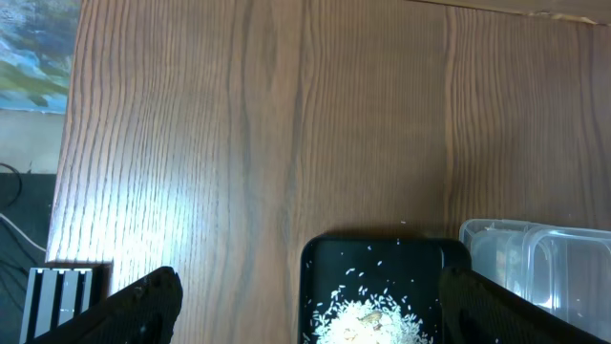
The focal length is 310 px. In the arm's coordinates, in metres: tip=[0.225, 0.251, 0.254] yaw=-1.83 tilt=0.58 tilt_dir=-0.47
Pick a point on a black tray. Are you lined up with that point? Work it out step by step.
Black tray: pixel (414, 259)
Going straight down, the gripper lands at: (274, 227)
Offset right in the image ≈ 0.168 m
Offset up in the image ≈ -0.037 m
Image right, in the arm's axes = (cos(yaw), sin(yaw)) = (cos(-1.83), sin(-1.83)) = (-0.256, -0.967)
Image up, in the arm's axes = (-sin(yaw), cos(yaw)) = (0.967, -0.256)
Move = offset right · image right + offset up · image up = 0.168 · (-0.256, -0.967) + (-0.037) · (0.967, -0.256) = (-0.079, -0.153) m
Target = tip + move = (0.225, 0.251) + (-0.079, -0.153) = (0.146, 0.098) m
Length of the move = √((-0.079)² + (-0.153)²) = 0.172 m
Lined up (within 0.02 m)? 0.172 ≥ 0.02, so no
